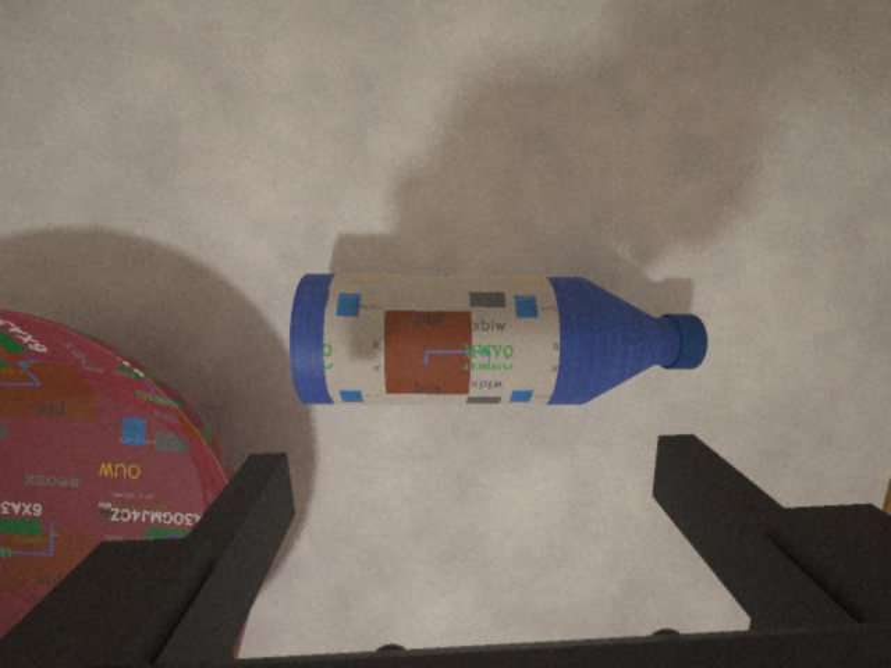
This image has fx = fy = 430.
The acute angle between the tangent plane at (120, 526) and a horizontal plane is 0°.
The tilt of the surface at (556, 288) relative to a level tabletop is 56°.
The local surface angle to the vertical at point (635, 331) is 58°.
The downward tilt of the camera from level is 84°.
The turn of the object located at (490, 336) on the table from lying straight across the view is 1°.
